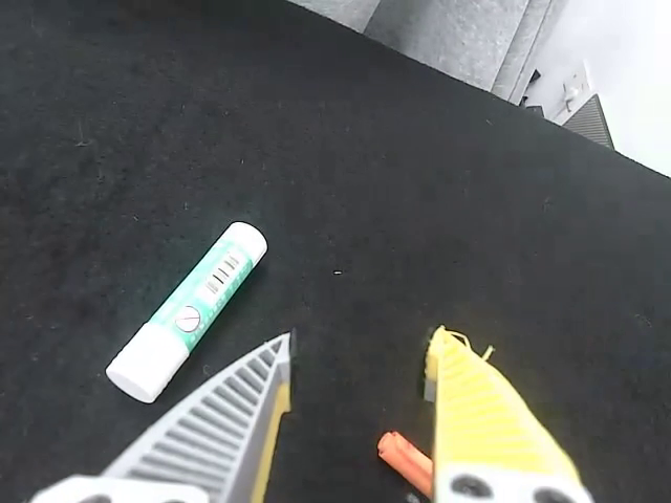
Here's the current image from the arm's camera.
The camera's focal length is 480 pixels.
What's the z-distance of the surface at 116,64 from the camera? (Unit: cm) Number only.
27.2
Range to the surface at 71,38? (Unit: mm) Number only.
271
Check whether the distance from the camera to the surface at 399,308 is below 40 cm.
yep
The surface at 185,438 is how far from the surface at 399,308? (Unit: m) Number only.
0.168
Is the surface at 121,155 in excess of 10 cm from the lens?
yep
